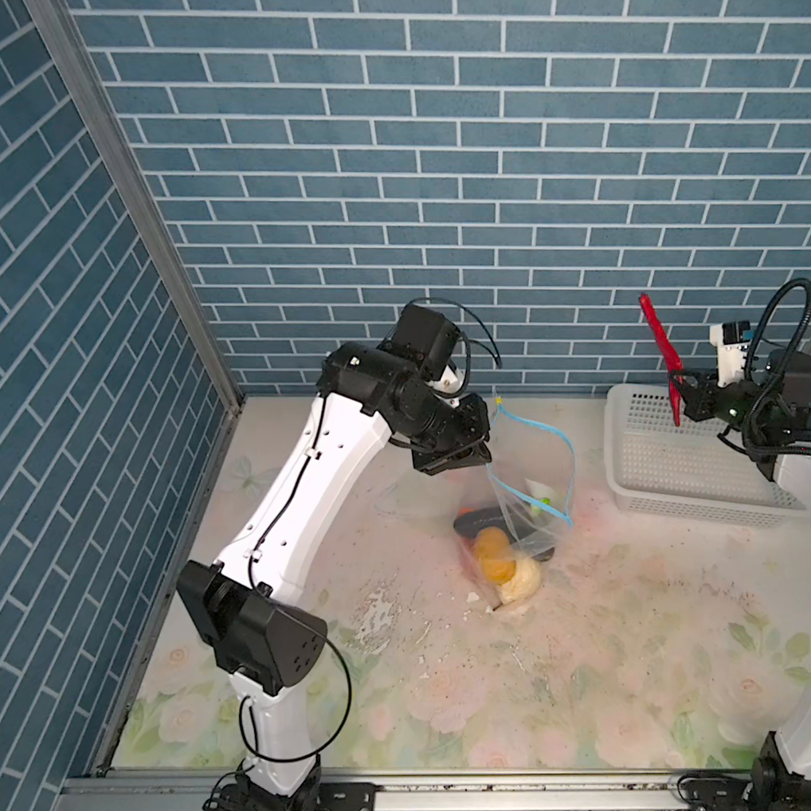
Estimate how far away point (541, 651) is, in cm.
89.7
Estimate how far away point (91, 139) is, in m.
0.83
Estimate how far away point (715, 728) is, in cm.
82.9
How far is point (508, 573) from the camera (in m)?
0.87
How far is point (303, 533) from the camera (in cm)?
48.6
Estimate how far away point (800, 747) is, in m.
0.64
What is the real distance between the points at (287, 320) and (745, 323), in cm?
80.8
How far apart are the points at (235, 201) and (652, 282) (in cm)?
71.9
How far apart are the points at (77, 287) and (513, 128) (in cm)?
64.7
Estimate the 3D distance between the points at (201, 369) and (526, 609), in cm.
78.6
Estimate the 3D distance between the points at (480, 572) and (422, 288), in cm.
52.5
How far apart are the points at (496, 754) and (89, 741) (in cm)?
57.6
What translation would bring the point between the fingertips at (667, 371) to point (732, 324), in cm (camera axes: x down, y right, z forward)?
-5.0, 5.4, -12.0
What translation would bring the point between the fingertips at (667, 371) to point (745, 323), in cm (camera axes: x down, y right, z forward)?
-5.2, 7.4, -11.5
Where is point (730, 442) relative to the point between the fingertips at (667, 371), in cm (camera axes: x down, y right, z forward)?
11.5, 5.7, -10.7
